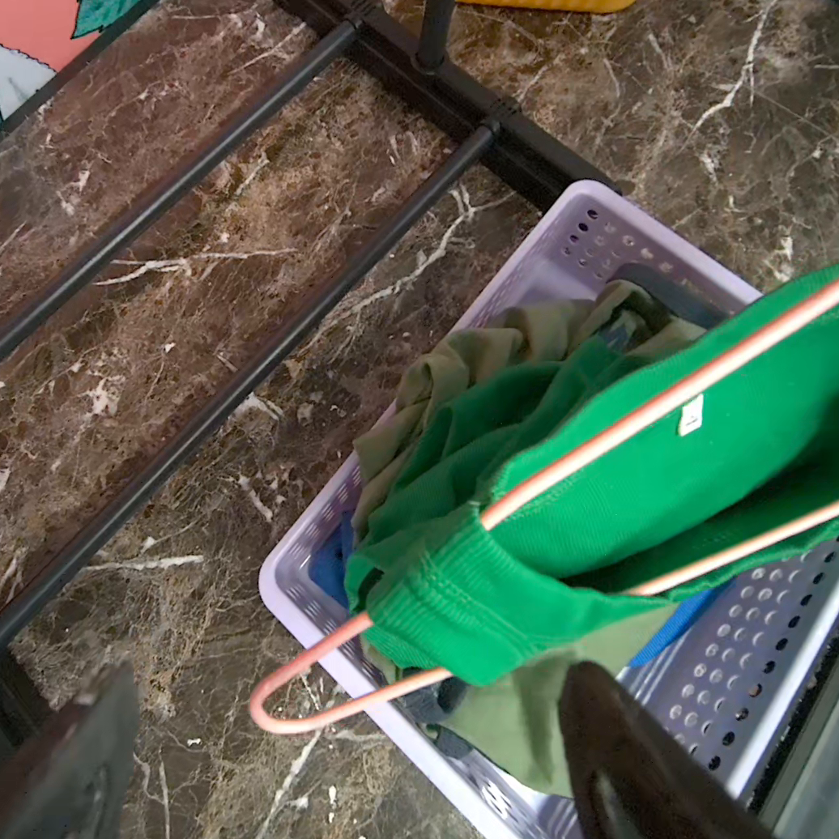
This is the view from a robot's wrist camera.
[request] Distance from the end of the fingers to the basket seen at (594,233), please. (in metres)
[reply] 0.384
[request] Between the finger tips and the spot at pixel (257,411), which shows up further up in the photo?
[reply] the spot at pixel (257,411)
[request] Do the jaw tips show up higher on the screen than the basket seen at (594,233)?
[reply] no
